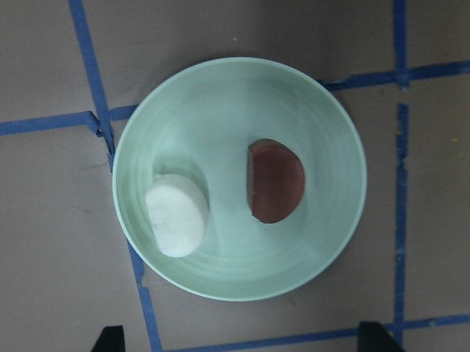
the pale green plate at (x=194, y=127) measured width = 20 centimeters
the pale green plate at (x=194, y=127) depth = 30 centimeters
